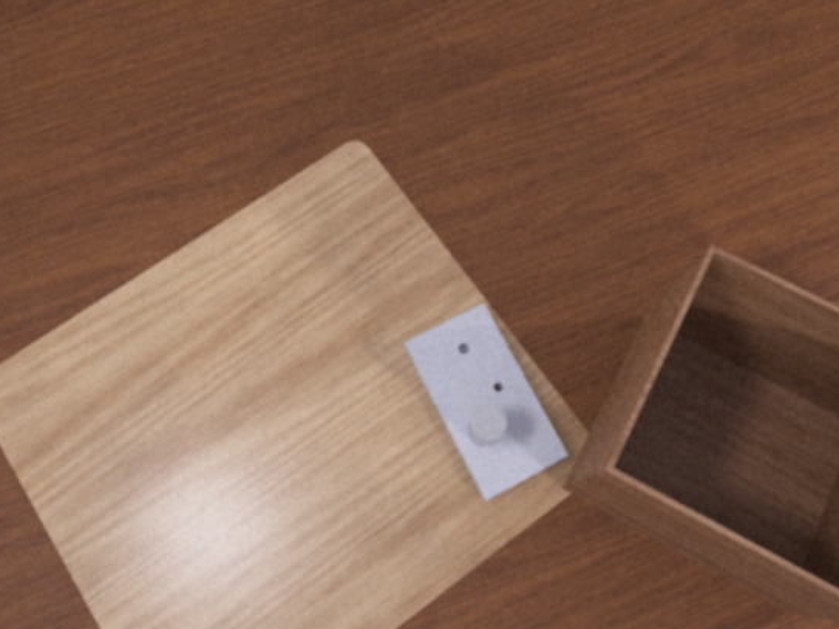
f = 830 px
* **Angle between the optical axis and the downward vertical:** 15 degrees
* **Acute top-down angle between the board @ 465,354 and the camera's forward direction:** 24 degrees
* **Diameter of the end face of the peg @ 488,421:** 0.018 m
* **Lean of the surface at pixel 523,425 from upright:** 90 degrees
